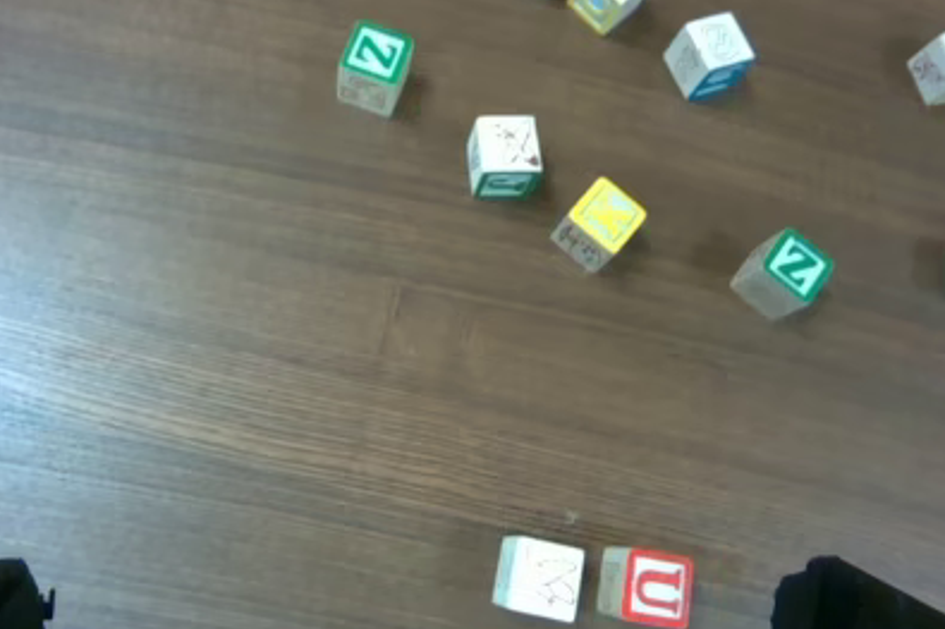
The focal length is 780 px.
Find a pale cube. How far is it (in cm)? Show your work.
Pixel: (541, 565)
Edges: (498, 569), (581, 586)
Size in pixels = √((581 − 498)² + (586 − 569)²) = 85 px
True size ≈ 3.5 cm
Depth = focal length × true size ÷ size in pixels = 780 × 3.5 ÷ 85 = 32.1 cm
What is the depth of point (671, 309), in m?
0.399
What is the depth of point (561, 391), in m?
0.380
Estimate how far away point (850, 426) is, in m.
0.394
